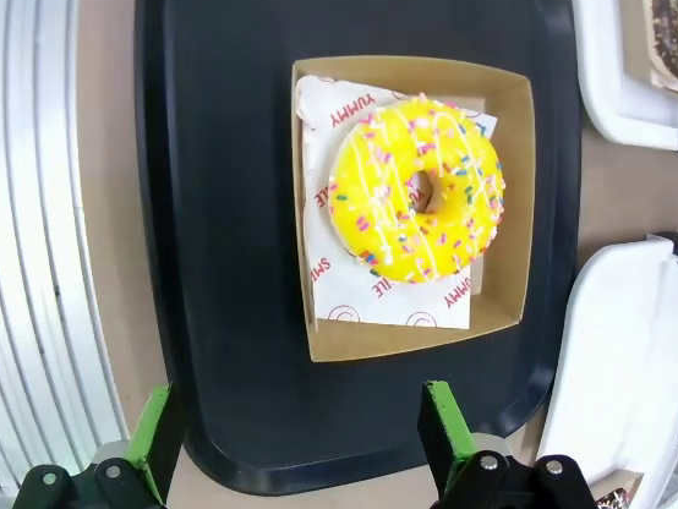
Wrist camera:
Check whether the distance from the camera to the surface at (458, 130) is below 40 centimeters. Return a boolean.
true

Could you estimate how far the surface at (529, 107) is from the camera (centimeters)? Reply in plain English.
The distance from the camera to the surface at (529, 107) comes out to 21.2 centimeters.

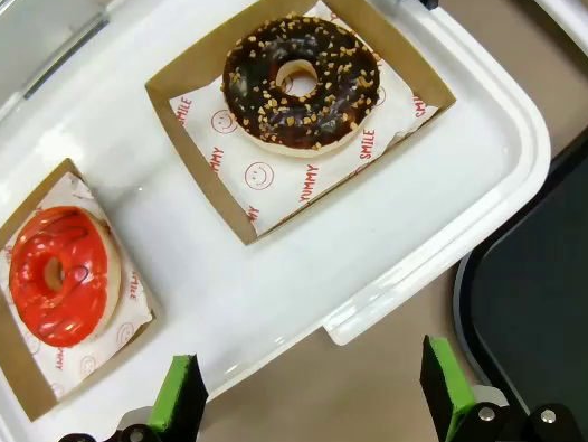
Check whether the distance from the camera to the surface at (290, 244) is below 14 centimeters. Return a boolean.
false

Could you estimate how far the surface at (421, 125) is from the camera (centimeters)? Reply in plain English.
The distance from the camera to the surface at (421, 125) comes out to 22.1 centimeters.

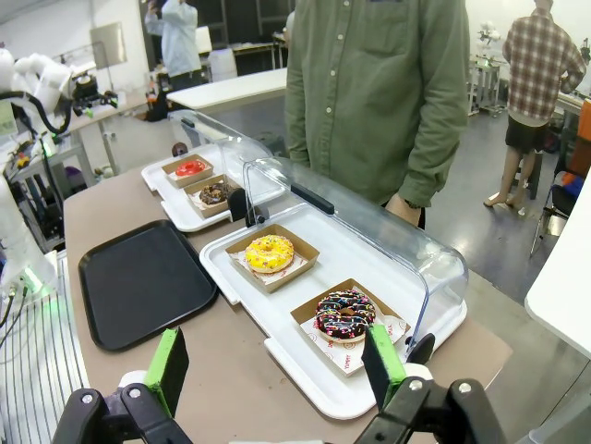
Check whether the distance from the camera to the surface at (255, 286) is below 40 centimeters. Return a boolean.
false

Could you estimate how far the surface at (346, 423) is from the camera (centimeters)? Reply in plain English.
The distance from the camera to the surface at (346, 423) comes out to 38.9 centimeters.

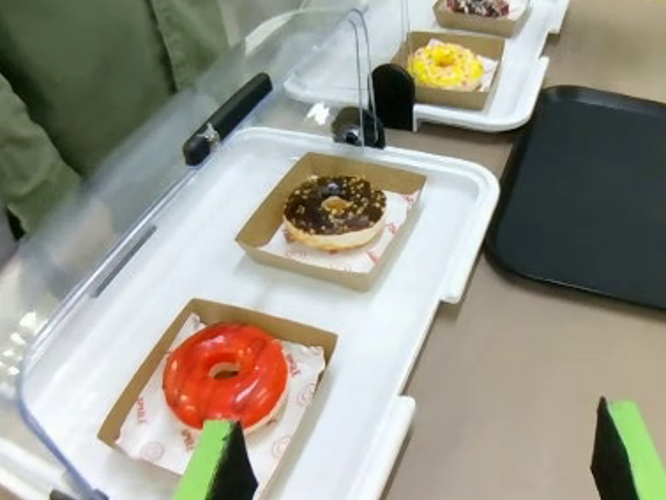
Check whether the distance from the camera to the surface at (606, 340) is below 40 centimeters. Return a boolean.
false

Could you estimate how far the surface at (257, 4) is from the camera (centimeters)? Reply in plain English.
The distance from the camera to the surface at (257, 4) comes out to 134.3 centimeters.

